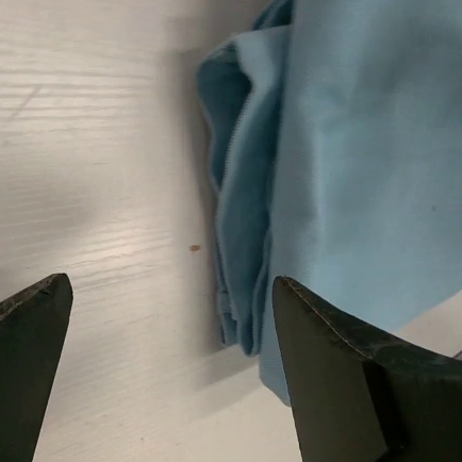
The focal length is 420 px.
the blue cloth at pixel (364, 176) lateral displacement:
116mm to the right.
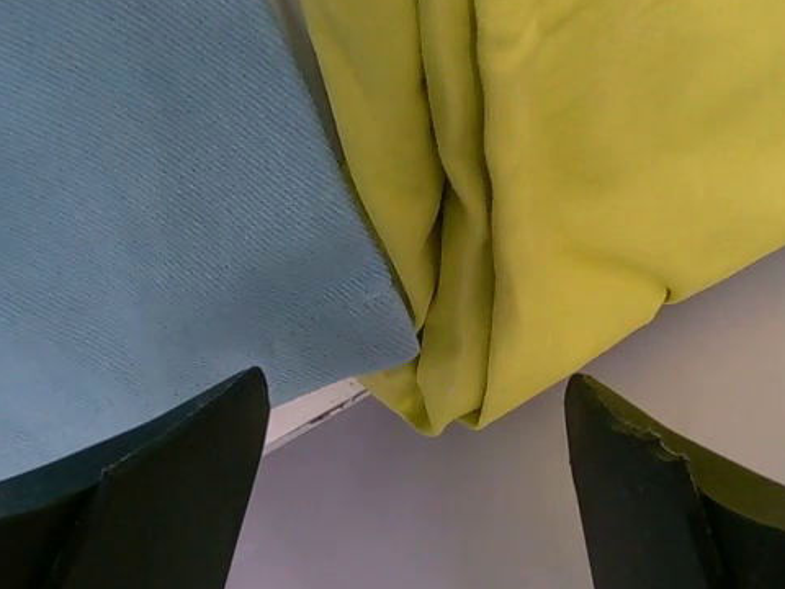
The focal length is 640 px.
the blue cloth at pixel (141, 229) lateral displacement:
67mm to the left.
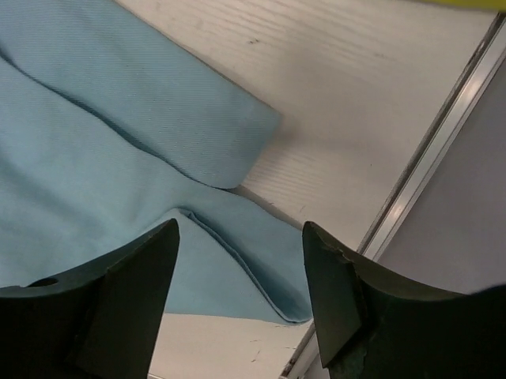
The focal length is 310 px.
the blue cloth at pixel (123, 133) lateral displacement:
90mm to the left.
